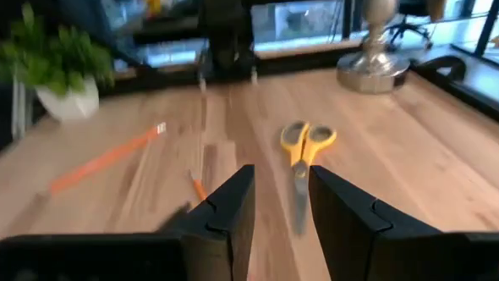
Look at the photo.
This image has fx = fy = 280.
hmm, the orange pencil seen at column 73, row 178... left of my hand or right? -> Left.
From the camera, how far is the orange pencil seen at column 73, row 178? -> 357 mm.
